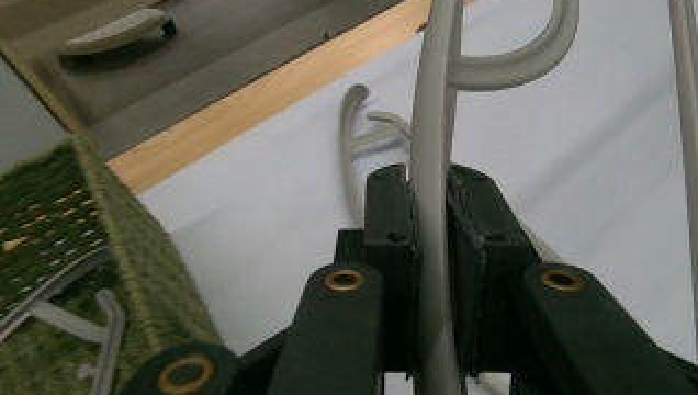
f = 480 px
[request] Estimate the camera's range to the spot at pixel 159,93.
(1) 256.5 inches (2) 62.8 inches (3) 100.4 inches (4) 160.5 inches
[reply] 2
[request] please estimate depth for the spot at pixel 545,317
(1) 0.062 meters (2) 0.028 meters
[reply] 1
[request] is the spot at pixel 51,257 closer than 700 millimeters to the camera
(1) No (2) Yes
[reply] 2
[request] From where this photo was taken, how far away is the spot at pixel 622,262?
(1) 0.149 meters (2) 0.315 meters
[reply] 2
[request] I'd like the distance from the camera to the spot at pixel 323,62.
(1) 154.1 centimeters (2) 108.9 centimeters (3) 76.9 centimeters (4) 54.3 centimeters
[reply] 4
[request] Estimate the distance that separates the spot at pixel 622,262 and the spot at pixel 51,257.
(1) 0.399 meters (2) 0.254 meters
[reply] 1
